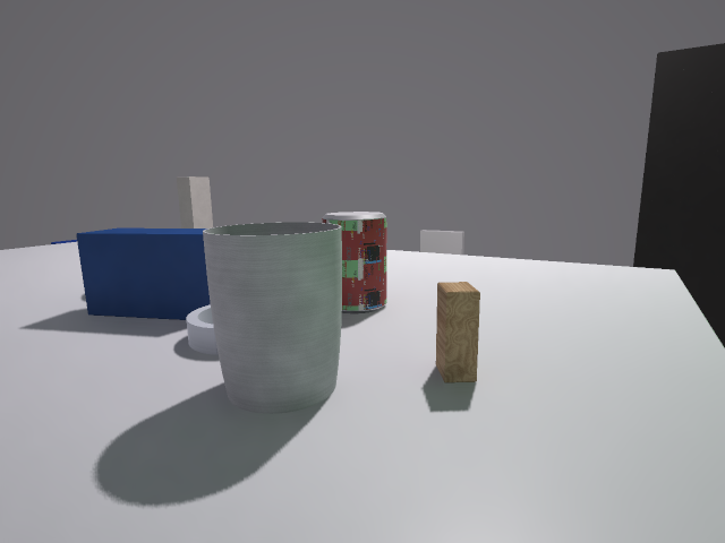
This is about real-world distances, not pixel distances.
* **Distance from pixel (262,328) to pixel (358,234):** 22.4 cm
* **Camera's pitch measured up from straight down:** 79 deg
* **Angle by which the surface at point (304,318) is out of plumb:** 3 deg
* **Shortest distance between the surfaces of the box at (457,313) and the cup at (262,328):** 7.2 cm
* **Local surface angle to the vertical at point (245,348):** 4 deg
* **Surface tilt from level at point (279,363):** 85 deg
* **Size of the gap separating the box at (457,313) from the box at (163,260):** 25.0 cm
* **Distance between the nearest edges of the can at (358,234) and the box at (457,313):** 15.1 cm
